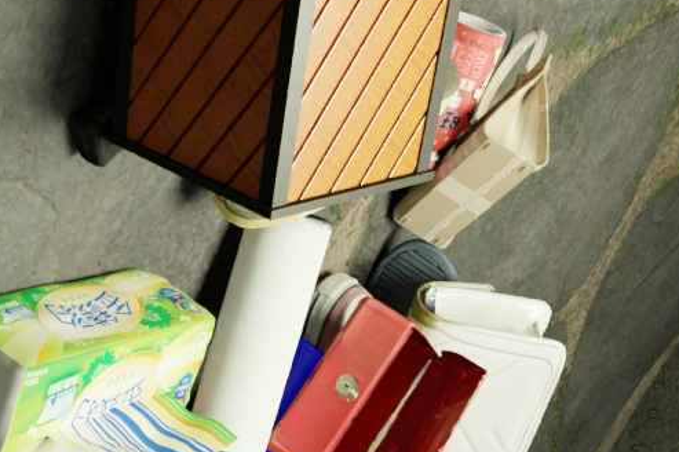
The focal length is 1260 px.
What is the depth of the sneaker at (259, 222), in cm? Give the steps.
Edges: (218, 212), (464, 82)
Actual size across the line of sight ≈ 21.0 cm
Apparent size = √((464 - 218)² + (212 - 82)²) = 278 px
Distance = focal length × actual size / apparent size = 1260 × 21.0 / 278 = 95.2 cm
